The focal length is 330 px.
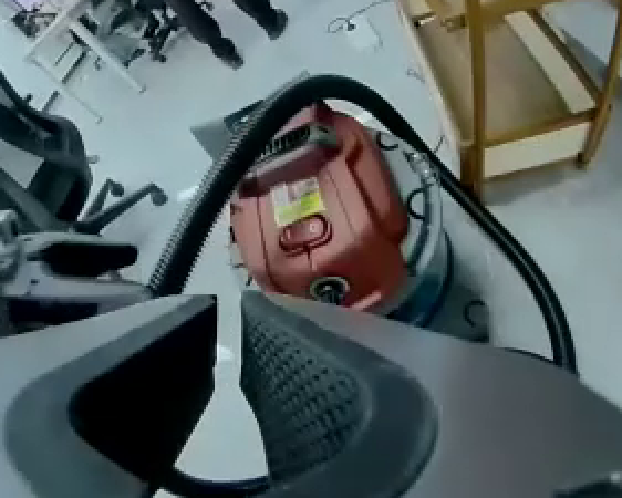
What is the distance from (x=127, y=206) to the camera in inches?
45.48

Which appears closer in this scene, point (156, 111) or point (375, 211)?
point (375, 211)

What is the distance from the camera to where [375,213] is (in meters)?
0.376

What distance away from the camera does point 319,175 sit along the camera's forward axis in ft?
1.285

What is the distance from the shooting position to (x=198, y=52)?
177.0 centimetres

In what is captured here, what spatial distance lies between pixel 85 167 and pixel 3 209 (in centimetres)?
28.6

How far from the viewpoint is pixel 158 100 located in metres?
1.706

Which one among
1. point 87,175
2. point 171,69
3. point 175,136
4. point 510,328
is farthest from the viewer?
point 171,69

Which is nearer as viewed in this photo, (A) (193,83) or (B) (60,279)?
(B) (60,279)

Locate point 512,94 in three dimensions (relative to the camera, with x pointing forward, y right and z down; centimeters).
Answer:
(72.1, 49.9, -32.6)

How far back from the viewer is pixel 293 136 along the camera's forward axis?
39.8 cm

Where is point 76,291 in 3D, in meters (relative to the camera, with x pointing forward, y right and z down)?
(0.213, -0.164, 0.041)

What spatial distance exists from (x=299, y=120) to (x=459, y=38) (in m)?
0.743

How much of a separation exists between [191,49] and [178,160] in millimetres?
1086

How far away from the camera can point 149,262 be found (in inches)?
44.21

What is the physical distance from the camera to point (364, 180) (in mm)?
387

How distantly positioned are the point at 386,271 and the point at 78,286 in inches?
11.78

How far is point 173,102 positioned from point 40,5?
1450 mm

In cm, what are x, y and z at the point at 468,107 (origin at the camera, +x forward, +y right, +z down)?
(74.0, 38.4, -30.4)

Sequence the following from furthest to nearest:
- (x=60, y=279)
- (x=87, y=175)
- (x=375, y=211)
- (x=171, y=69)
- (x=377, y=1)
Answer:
(x=171, y=69) > (x=377, y=1) > (x=87, y=175) > (x=375, y=211) > (x=60, y=279)

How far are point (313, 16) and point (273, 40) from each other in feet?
0.749

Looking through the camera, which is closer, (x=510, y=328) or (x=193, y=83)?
(x=510, y=328)

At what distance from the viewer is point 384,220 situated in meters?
0.382
